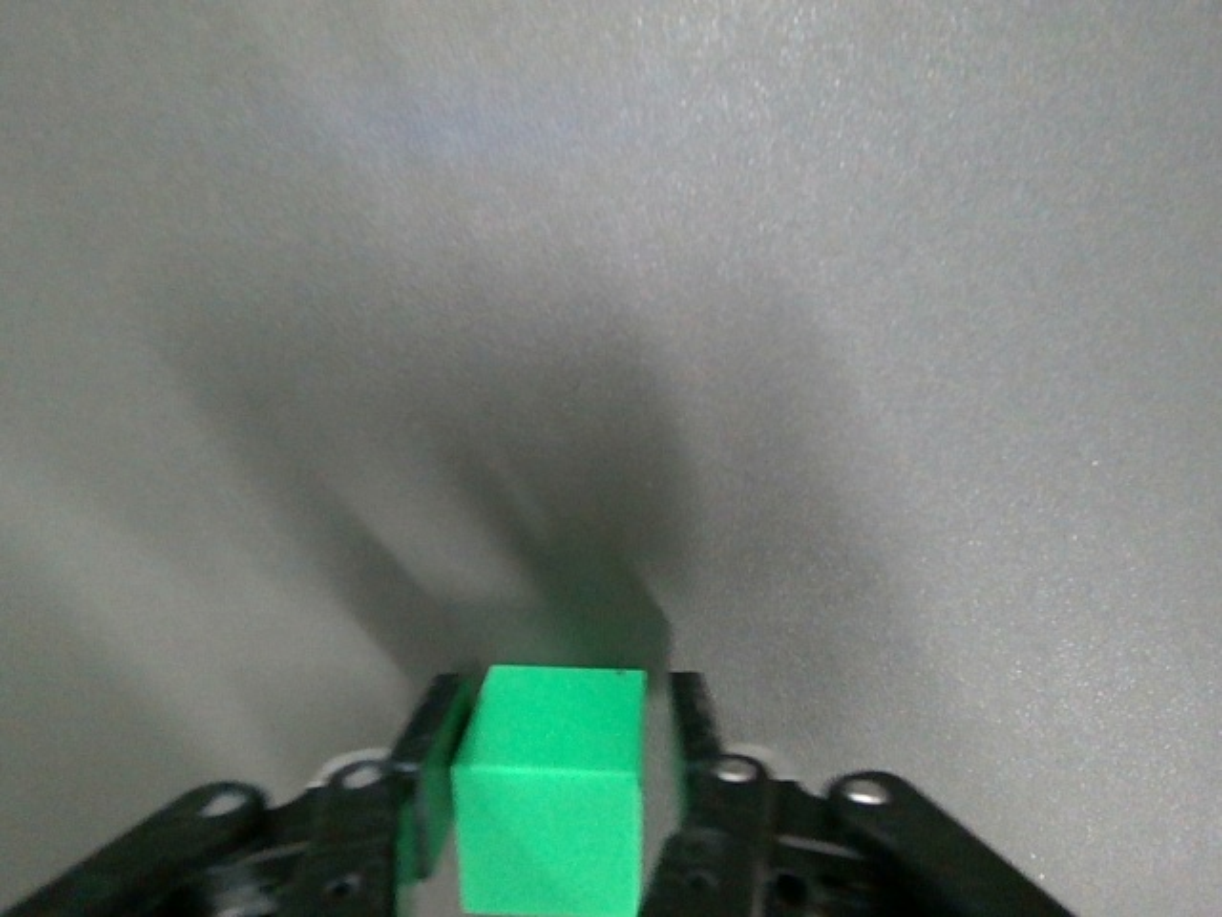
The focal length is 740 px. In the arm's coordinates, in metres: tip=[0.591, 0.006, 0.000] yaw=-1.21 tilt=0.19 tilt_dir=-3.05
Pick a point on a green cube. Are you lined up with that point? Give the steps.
Green cube: pixel (545, 772)
Spot straight below the gripper: (570, 746)
Offset right in the image ≈ -0.001 m
Offset up in the image ≈ 0.017 m (as if seen from straight overhead; perspective puts the point's pixel below the landing spot)
Image right, in the arm's axes = (cos(yaw), sin(yaw)) = (cos(-1.21), sin(-1.21)) = (0.353, -0.936)
Image up, in the arm's axes = (-sin(yaw), cos(yaw)) = (0.936, 0.353)
Move = offset right × image right + offset up × image up = -0.001 × (0.353, -0.936) + 0.017 × (0.936, 0.353) = (0.016, 0.007) m
Goal = tip + move = (0.591, 0.006) + (0.016, 0.007) = (0.607, 0.013) m
Length of the move = √(0.016² + 0.007²) = 0.017 m
Lined up (within 0.02 m)? 0.017 < 0.02, so yes
